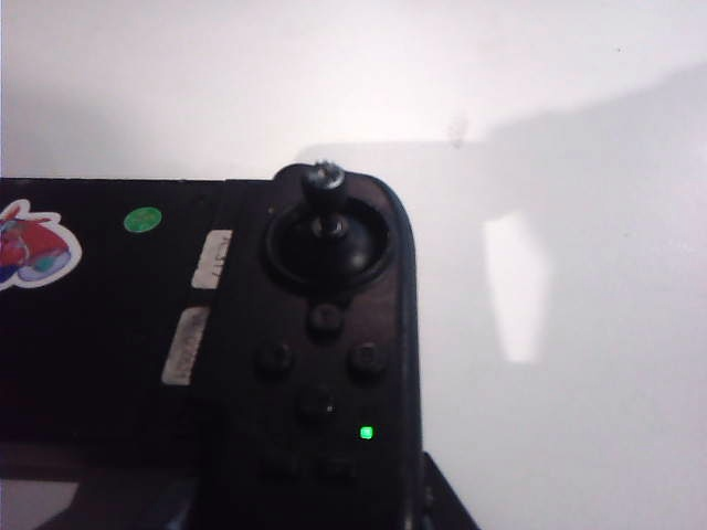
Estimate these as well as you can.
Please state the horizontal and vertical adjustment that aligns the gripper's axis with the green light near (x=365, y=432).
1.0 cm to the right / 1.7 cm up
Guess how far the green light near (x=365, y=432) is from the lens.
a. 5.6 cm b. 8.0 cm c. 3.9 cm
b
